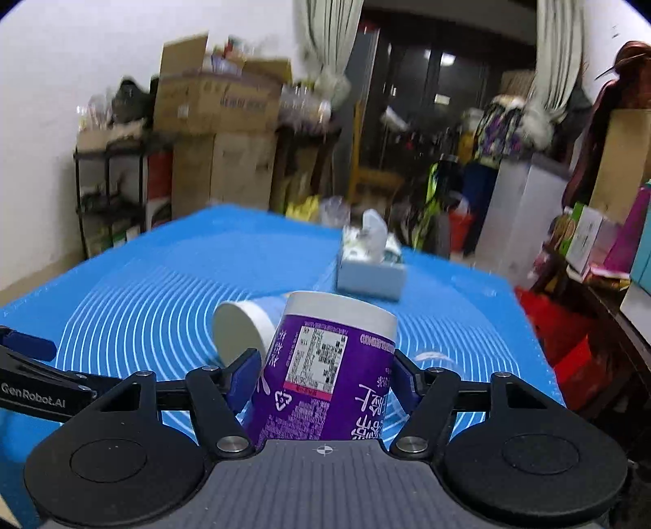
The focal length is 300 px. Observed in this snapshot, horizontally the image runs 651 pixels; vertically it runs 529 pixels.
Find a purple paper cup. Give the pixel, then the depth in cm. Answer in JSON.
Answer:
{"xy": [326, 374], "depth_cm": 10.9}

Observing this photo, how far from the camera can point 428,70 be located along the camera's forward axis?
7.814ft

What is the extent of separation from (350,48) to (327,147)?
0.748 m

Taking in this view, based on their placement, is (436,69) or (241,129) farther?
(436,69)

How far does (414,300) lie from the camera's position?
42.2cm

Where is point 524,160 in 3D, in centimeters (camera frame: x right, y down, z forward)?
(96.7, -60.9, 115.2)

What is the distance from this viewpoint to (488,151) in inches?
65.92

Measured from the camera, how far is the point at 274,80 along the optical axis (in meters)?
1.074

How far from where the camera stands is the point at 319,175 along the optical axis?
1903 millimetres

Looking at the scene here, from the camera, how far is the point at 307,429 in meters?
0.102

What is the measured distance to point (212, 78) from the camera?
30.63 inches

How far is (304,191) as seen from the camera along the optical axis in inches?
70.03

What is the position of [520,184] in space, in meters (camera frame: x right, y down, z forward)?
(0.939, -0.489, 1.186)

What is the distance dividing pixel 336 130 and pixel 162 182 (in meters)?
1.160

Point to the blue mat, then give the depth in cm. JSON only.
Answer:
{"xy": [155, 293], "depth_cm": 33.1}

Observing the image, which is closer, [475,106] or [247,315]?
[247,315]

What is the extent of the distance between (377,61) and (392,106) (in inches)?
25.63

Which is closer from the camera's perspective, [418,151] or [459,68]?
[418,151]

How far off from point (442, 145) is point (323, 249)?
1197 millimetres
